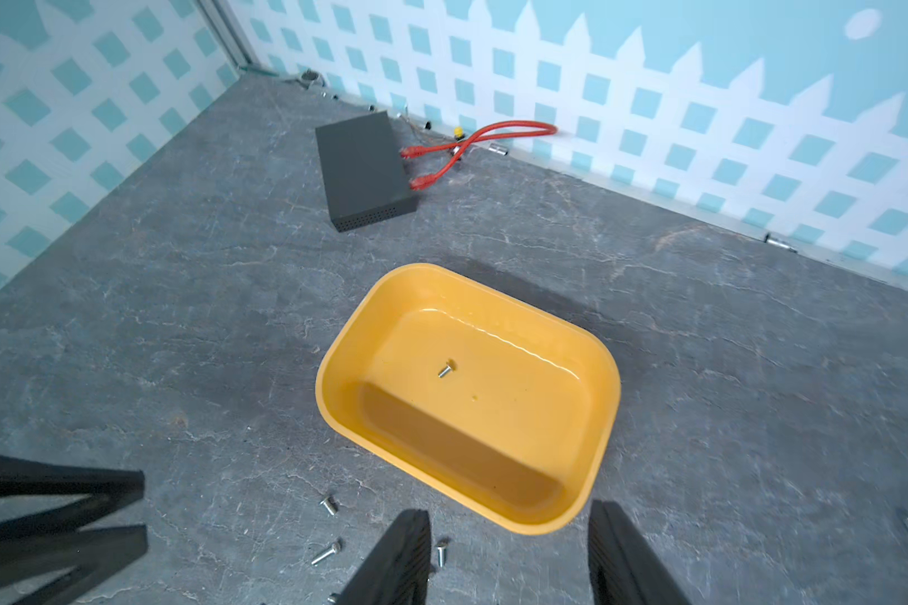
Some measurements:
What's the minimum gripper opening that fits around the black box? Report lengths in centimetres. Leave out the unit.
10.2
